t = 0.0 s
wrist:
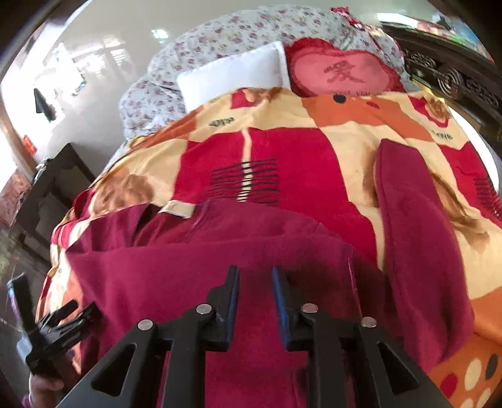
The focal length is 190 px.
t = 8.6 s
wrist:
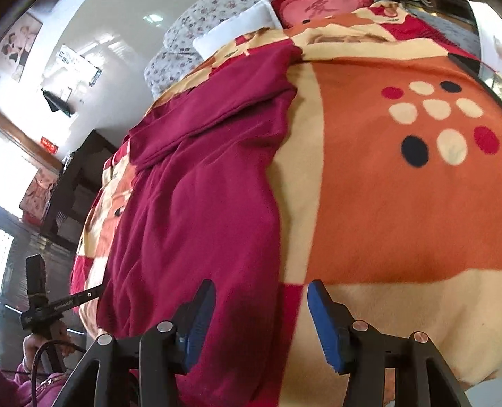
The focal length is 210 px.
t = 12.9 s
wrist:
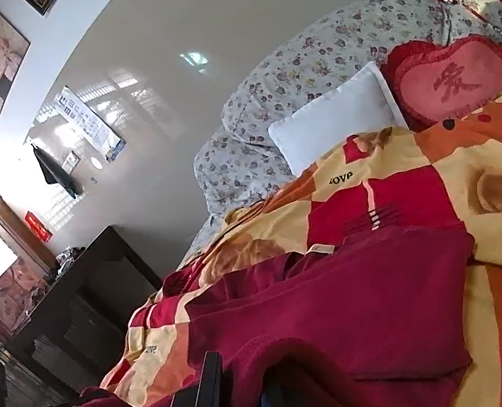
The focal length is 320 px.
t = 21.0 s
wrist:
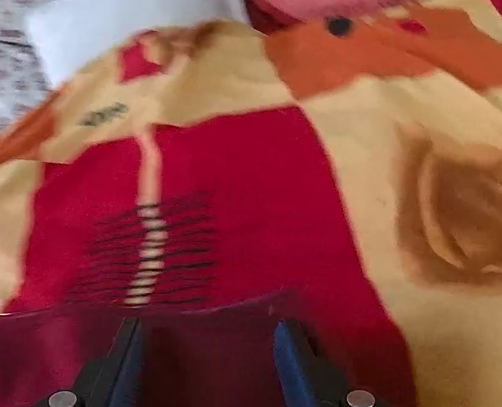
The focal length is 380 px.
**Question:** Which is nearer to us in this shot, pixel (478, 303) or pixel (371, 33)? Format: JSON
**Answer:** {"answer": "pixel (478, 303)"}

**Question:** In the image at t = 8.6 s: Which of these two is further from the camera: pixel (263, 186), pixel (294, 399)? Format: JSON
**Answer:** {"answer": "pixel (263, 186)"}

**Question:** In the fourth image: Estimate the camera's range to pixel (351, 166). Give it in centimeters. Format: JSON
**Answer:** {"answer_cm": 22.4}

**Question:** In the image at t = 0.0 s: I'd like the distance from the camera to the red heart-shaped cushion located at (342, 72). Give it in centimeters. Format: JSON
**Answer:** {"answer_cm": 42.9}

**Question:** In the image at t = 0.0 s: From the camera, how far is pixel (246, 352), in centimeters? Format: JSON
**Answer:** {"answer_cm": 10.4}

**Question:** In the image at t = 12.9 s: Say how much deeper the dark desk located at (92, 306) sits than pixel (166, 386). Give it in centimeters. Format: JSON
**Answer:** {"answer_cm": 194.8}

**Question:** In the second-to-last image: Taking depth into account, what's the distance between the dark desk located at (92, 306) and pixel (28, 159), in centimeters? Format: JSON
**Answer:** {"answer_cm": 134.5}

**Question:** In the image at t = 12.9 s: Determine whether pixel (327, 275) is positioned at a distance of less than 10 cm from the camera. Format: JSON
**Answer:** {"answer": false}

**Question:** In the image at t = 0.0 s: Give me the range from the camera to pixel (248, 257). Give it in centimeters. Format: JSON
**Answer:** {"answer_cm": 13.3}

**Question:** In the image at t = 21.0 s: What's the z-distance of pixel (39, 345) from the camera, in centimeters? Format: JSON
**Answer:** {"answer_cm": 12.9}

